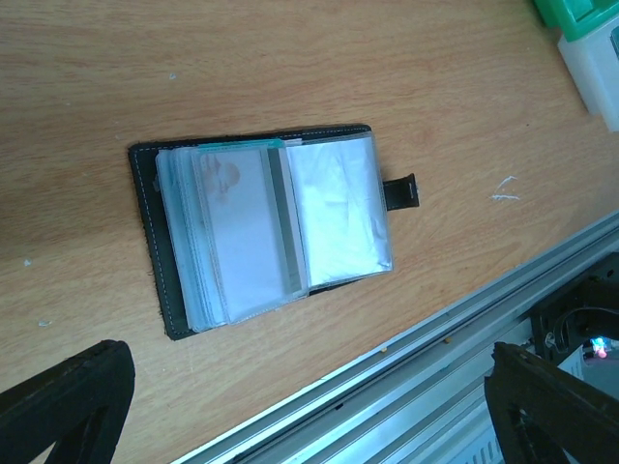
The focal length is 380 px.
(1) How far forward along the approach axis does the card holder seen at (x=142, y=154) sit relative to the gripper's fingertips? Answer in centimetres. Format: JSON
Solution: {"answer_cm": 11.5}
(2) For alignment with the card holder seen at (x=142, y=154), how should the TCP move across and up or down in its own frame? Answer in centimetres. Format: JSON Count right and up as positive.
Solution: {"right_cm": -8.5, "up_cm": 2.3}
